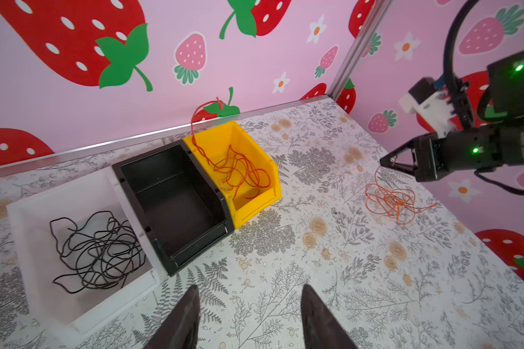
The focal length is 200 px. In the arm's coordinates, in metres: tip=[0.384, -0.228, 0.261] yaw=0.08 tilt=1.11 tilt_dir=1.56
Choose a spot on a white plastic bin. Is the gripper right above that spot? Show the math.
White plastic bin: pixel (76, 314)
Spot straight below the gripper: (222, 325)
Offset right in the image ≈ -0.188 m
Offset up in the image ≈ 0.011 m
Image right, in the arm's axes = (cos(yaw), sin(yaw)) = (cos(0.08), sin(0.08)) = (0.997, 0.080)
Image up, in the arm's axes = (-sin(yaw), cos(yaw)) = (-0.080, 0.997)
Move = offset right * image right + offset up * image up = -0.188 * (0.997, 0.080) + 0.011 * (-0.080, 0.997) = (-0.188, -0.004) m
Goal = tip + move = (0.384, -0.228) + (-0.188, -0.004) = (0.196, -0.232) m
Distance to move = sqrt((-0.188)^2 + (-0.004)^2) = 0.188 m
Lined up (within 0.02 m)? 0.188 >= 0.02, so no
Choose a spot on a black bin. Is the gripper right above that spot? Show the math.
Black bin: pixel (175, 198)
Spot straight below the gripper: (222, 325)
Offset right in the image ≈ -0.106 m
Offset up in the image ≈ 0.193 m
Image right, in the arm's axes = (cos(yaw), sin(yaw)) = (cos(0.08), sin(0.08)) = (0.997, 0.080)
Image up, in the arm's axes = (-sin(yaw), cos(yaw)) = (-0.080, 0.997)
Move = offset right * image right + offset up * image up = -0.106 * (0.997, 0.080) + 0.193 * (-0.080, 0.997) = (-0.121, 0.184) m
Goal = tip + move = (0.384, -0.228) + (-0.121, 0.184) = (0.263, -0.044) m
Distance to move = sqrt((-0.121)^2 + 0.184^2) = 0.220 m
Lined up (within 0.02 m)? 0.220 >= 0.02, so no
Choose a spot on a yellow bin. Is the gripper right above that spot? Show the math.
Yellow bin: pixel (214, 140)
Spot straight below the gripper: (222, 325)
Offset right in the image ≈ -0.043 m
Offset up in the image ≈ 0.297 m
Image right, in the arm's axes = (cos(yaw), sin(yaw)) = (cos(0.08), sin(0.08)) = (0.997, 0.080)
Image up, in the arm's axes = (-sin(yaw), cos(yaw)) = (-0.080, 0.997)
Move = offset right * image right + offset up * image up = -0.043 * (0.997, 0.080) + 0.297 * (-0.080, 0.997) = (-0.067, 0.293) m
Goal = tip + move = (0.384, -0.228) + (-0.067, 0.293) = (0.317, 0.065) m
Distance to move = sqrt((-0.067)^2 + 0.293^2) = 0.301 m
Lined up (within 0.02 m)? 0.301 >= 0.02, so no
